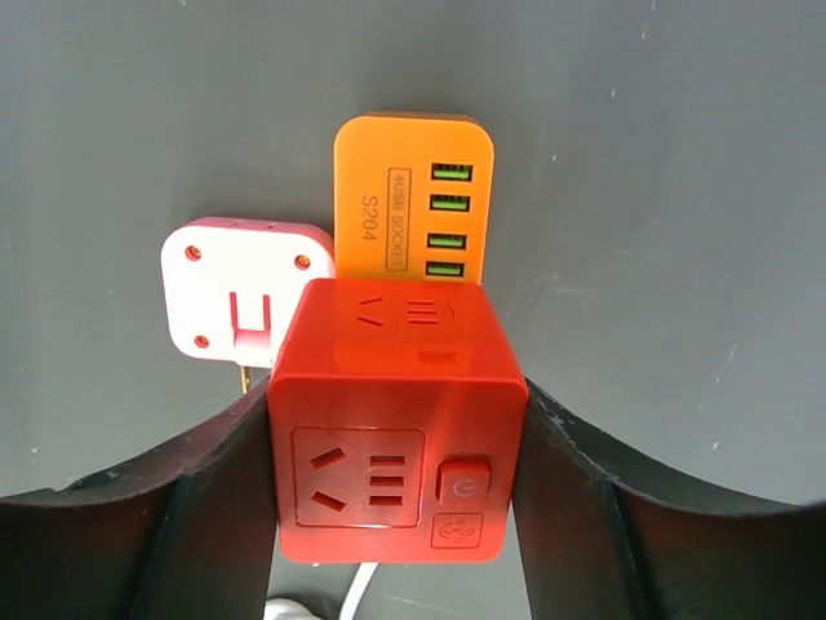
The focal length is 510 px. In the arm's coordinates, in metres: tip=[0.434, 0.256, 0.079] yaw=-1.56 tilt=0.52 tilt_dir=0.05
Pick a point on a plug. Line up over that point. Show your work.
Plug: pixel (396, 393)
Going straight down, the gripper lands at: (400, 382)
Gap right in the picture ≈ 0.001 m
Gap up in the picture ≈ 0.015 m (as if seen from straight overhead; perspective puts the point's pixel below the landing spot)
Picture right, in the arm's axes = (cos(yaw), sin(yaw)) = (cos(-1.56), sin(-1.56)) = (0.011, -1.000)
Picture up, in the arm's axes = (-sin(yaw), cos(yaw)) = (1.000, 0.011)
Move = gap right × picture right + gap up × picture up = 0.001 × (0.011, -1.000) + 0.015 × (1.000, 0.011) = (0.015, -0.001) m
Goal = tip + move = (0.434, 0.256) + (0.015, -0.001) = (0.449, 0.255) m
Distance to move = √(0.015² + (-0.001)²) = 0.015 m
Lined up before the move (within 0.02 m)? 0.015 < 0.02, so yes
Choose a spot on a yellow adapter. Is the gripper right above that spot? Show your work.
Yellow adapter: pixel (414, 173)
Going straight down, the gripper lands at: (400, 382)
Gap right in the picture ≈ 0.004 m
Gap up in the picture ≈ 0.057 m
Picture right, in the arm's axes = (cos(yaw), sin(yaw)) = (cos(-1.56), sin(-1.56)) = (0.011, -1.000)
Picture up, in the arm's axes = (-sin(yaw), cos(yaw)) = (1.000, 0.011)
Move = gap right × picture right + gap up × picture up = 0.004 × (0.011, -1.000) + 0.057 × (1.000, 0.011) = (0.057, -0.003) m
Goal = tip + move = (0.434, 0.256) + (0.057, -0.003) = (0.491, 0.253) m
Distance to move = √(0.057² + (-0.003)²) = 0.057 m
Lined up (within 0.02 m)? 0.057 ≥ 0.02, so no
